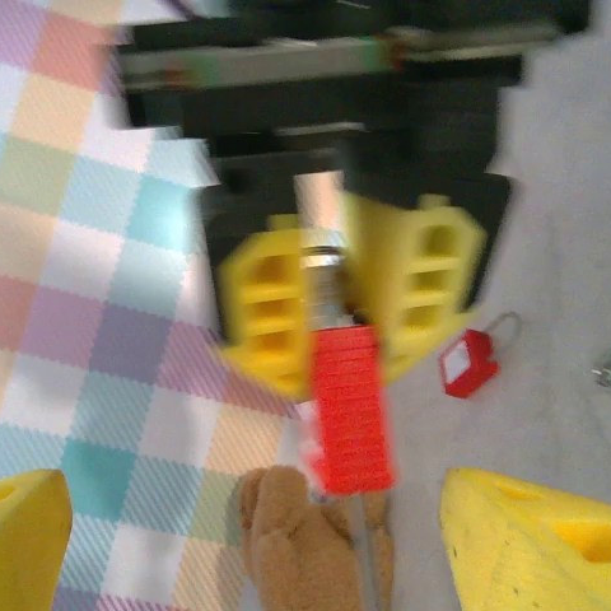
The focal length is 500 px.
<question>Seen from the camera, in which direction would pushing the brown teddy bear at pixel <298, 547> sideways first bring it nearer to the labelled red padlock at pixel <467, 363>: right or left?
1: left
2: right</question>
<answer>2</answer>
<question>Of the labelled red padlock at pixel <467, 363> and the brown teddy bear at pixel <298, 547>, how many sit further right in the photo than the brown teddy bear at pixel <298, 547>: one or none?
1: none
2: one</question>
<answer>2</answer>
